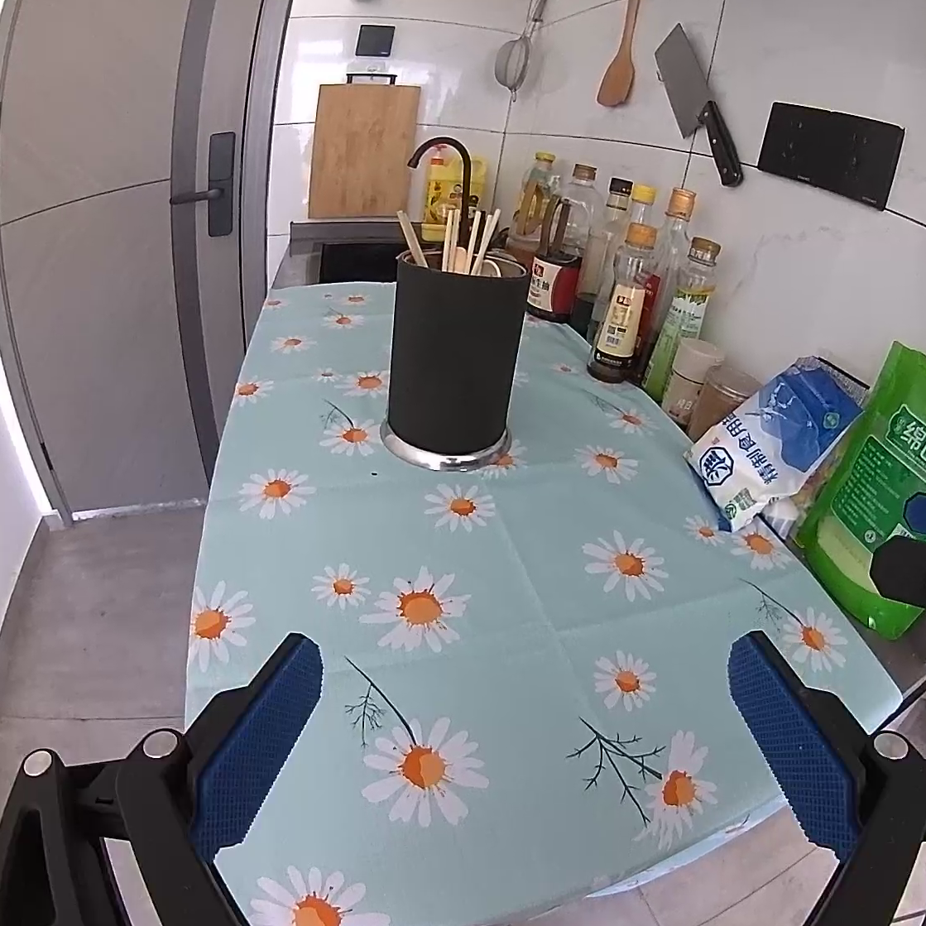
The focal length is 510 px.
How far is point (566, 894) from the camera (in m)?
0.18
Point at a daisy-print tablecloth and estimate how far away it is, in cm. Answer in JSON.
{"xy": [492, 605], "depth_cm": 32.1}
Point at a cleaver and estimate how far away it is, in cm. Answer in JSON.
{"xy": [696, 105], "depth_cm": 48.5}
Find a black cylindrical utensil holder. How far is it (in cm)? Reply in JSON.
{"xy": [456, 360], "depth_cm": 37.4}
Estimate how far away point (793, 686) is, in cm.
8.4
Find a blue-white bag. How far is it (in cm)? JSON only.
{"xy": [774, 439], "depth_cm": 43.1}
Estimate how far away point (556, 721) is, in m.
0.26
